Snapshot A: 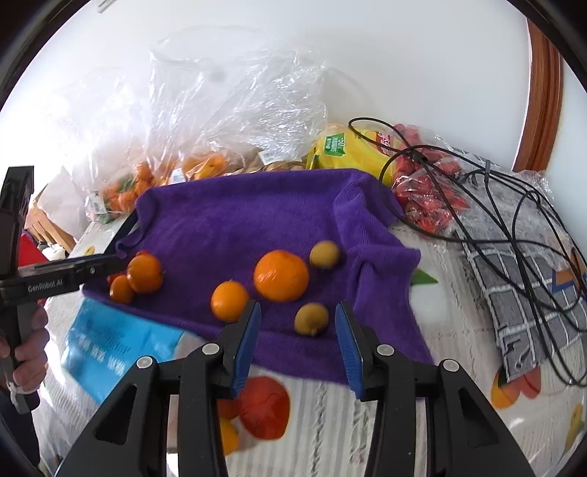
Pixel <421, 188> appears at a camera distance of 8.6 inches.
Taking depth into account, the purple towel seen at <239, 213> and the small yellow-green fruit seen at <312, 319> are 7.0 inches apart.
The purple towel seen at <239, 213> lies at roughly 11.1 inches from the camera.
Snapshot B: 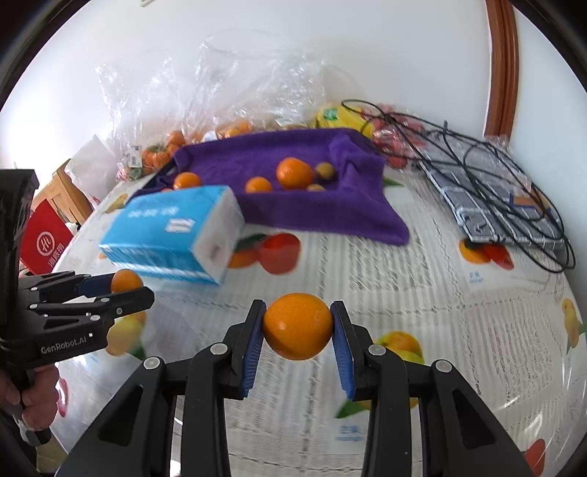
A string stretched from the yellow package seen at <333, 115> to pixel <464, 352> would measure 15.9 inches.
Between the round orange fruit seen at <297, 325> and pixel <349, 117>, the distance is 15.4 inches.
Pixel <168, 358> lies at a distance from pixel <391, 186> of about 12.2 inches.
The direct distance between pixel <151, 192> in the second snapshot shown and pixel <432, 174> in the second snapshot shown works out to 17.0 inches.
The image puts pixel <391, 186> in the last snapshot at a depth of 10.5 inches.
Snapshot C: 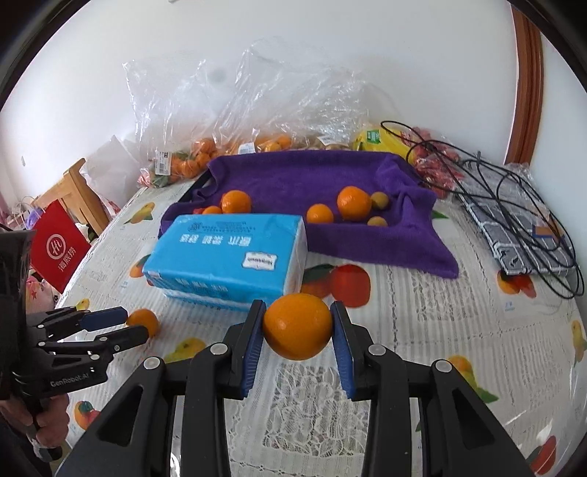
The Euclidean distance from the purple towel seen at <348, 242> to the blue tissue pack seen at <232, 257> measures 4.7 inches.
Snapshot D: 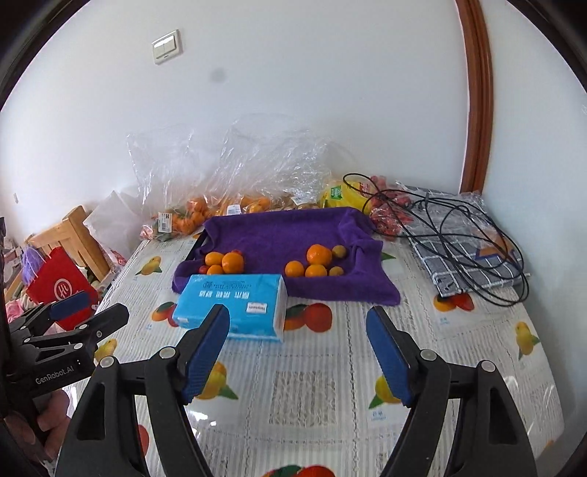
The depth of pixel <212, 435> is 7.6 inches.
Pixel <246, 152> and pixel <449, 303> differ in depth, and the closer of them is pixel <449, 303>.
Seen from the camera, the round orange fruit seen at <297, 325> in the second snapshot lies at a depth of 3.9 inches.
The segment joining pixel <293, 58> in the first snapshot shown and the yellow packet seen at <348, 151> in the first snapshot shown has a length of 6.0 inches.
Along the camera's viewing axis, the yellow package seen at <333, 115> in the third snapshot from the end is 14.2 inches out.
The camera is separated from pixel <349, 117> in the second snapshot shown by 14.1 inches.
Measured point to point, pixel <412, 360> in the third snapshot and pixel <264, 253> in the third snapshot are 6.2 inches apart.
